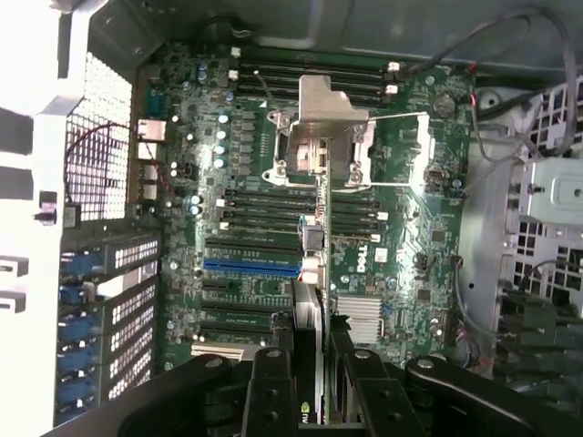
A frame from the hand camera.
Q1. Please determine how far apart the silver square processor socket near (341, 157) and the thin dark rectangular circuit card near (307, 314) are. (in centimetres)
A1. 22.0 centimetres

Q2. Please determine how far apart the green motherboard near (409, 228) and the spot at pixel (576, 199) are. (in centimetres)
A2. 12.9 centimetres

Q3. Please determine how far apart the spot at pixel (581, 148) and the spot at pixel (106, 142) are. (in centimetres)
A3. 36.6 centimetres

